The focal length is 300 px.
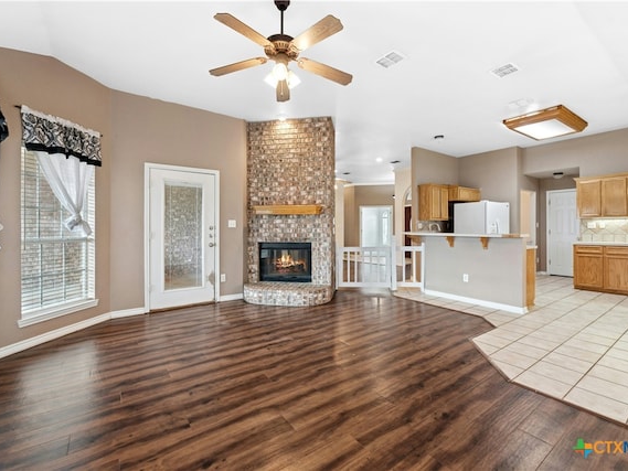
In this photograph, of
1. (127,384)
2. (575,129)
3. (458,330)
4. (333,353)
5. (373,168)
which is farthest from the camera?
(373,168)

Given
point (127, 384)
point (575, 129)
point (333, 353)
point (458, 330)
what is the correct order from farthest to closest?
point (575, 129) > point (458, 330) > point (333, 353) > point (127, 384)

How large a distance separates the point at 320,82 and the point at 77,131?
8.92 ft

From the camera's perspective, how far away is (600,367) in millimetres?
2418

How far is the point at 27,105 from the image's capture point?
2853 millimetres

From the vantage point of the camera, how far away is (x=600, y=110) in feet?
14.3

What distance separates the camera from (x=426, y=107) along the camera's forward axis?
4.29 metres

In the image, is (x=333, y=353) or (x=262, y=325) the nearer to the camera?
(x=333, y=353)

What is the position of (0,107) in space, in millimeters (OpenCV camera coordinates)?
(-2730, -1116, 2622)

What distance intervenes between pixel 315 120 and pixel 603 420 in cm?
451

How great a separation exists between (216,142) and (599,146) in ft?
21.9

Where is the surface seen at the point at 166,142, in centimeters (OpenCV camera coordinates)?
(-203, -127, 413)

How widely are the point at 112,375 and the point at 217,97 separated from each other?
3363 millimetres

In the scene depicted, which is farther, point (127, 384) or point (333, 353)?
point (333, 353)

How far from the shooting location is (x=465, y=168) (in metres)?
6.97

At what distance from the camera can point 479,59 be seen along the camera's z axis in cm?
304

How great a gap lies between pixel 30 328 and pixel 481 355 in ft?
13.7

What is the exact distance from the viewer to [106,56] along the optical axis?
3056mm

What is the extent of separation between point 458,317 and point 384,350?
1.66m

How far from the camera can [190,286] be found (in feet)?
14.2

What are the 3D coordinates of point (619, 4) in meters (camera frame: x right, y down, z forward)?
(2.31, -1.74, 2.26)

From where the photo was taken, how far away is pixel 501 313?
400 cm

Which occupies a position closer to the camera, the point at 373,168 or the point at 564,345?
the point at 564,345
